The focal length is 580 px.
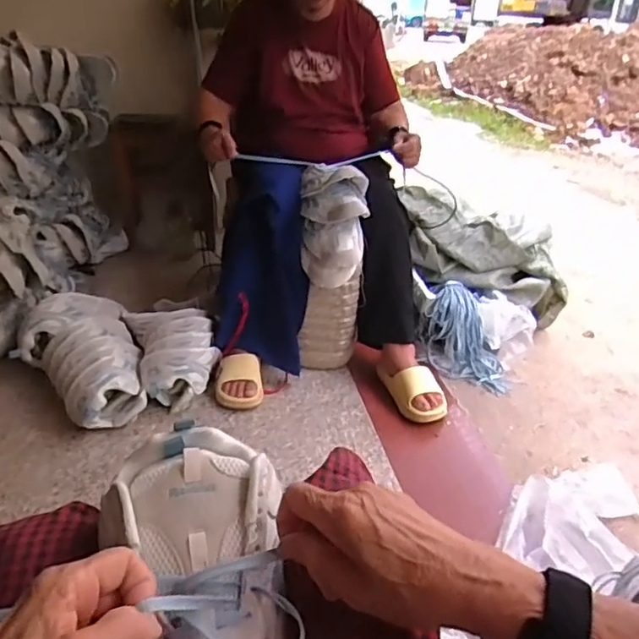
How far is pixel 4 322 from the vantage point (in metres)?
1.405

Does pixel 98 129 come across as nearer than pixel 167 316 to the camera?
No

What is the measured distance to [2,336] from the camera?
136.8 centimetres

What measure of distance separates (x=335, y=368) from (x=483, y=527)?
0.524 metres

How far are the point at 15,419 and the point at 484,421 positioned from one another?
99.7cm

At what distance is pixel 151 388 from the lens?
120.5cm

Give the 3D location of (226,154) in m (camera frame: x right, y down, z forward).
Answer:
(-0.207, -0.366, 1.290)

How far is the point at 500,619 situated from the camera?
12.36 inches

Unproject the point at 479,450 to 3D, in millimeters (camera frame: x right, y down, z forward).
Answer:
(328, 269, 1194)

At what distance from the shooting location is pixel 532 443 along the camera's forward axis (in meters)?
1.251

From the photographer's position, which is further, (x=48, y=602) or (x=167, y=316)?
(x=167, y=316)

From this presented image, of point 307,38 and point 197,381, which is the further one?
point 307,38

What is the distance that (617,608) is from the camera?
1.018ft

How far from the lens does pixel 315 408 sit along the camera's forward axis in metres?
1.287

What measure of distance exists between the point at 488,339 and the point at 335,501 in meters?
1.158

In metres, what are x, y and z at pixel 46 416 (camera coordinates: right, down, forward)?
(-0.569, 0.201, 1.213)

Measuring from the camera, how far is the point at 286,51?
1.431m

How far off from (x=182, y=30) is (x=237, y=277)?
94.9 cm

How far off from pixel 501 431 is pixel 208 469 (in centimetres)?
99.8

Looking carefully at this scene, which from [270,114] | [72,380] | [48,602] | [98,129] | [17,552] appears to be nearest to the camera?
[48,602]

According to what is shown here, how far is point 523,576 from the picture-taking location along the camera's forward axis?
32.6 cm

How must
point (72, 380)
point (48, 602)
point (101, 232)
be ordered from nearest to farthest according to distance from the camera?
1. point (48, 602)
2. point (72, 380)
3. point (101, 232)

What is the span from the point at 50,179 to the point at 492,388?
1384 millimetres
